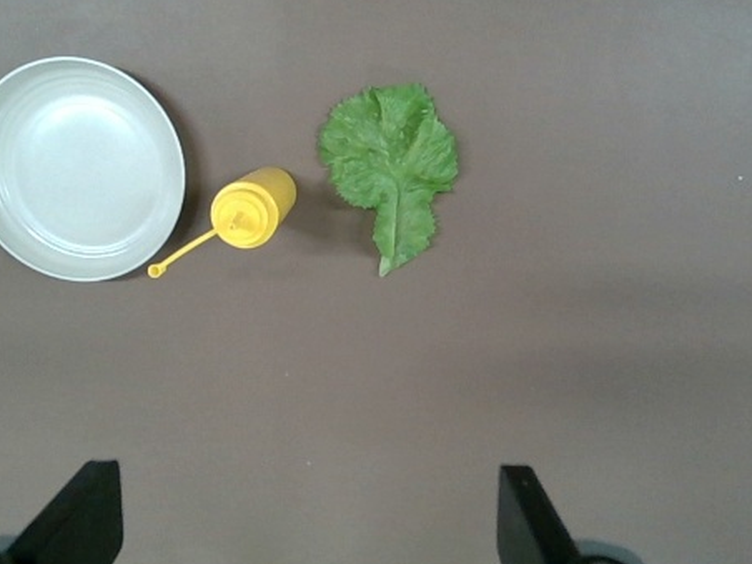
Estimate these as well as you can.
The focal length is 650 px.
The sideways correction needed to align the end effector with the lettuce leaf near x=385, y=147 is 0.038 m to the right.
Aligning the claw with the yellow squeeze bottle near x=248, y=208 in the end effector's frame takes 0.061 m to the left and 0.053 m up.
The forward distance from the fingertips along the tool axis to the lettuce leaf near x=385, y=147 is 0.413 m.
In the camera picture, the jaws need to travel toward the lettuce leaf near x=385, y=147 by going up.
